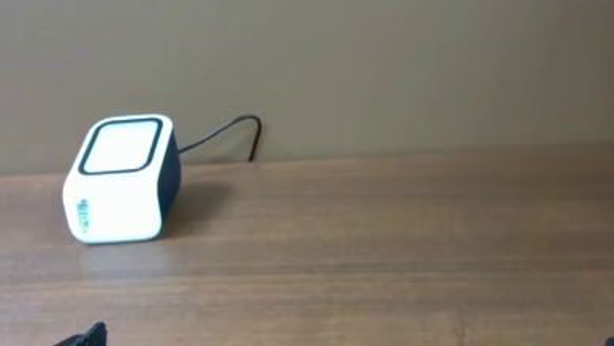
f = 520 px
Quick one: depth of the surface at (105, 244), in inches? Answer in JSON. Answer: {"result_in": 19.9}
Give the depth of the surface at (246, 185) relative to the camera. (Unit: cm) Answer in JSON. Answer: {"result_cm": 58.9}
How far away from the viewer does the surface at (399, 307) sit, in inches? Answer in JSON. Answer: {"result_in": 14.8}
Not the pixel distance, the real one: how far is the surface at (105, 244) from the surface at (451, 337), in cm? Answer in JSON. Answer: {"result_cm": 33.6}
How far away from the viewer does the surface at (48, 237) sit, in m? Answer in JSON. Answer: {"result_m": 0.528}
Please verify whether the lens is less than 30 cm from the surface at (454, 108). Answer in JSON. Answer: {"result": false}
